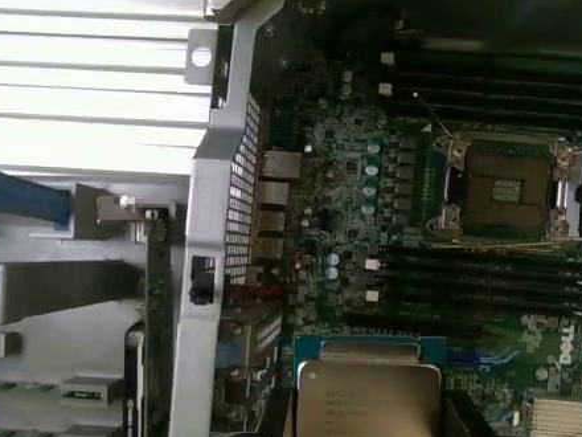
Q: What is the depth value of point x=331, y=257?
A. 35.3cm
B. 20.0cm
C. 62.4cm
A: A.
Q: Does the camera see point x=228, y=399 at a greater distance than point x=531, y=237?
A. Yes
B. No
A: B.
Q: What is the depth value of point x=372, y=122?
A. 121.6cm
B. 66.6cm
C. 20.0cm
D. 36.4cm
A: D.
